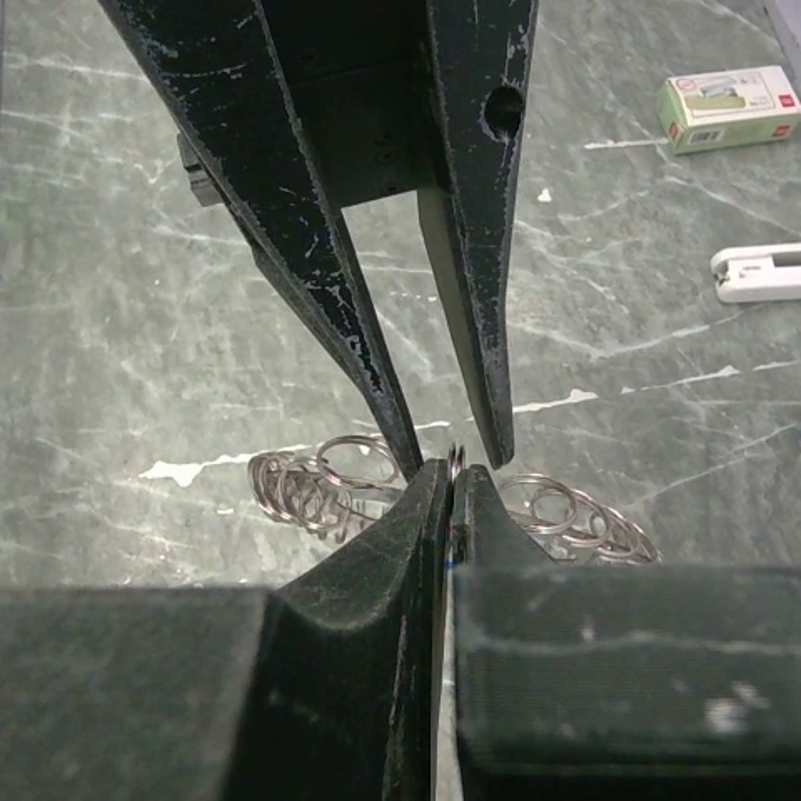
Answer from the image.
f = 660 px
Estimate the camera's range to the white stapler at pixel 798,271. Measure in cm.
51.4 cm
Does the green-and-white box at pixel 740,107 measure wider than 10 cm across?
nope
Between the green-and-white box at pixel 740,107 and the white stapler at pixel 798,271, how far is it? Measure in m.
0.155 m
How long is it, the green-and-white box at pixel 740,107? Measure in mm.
119 mm
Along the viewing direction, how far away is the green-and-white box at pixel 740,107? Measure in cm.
55.4 cm
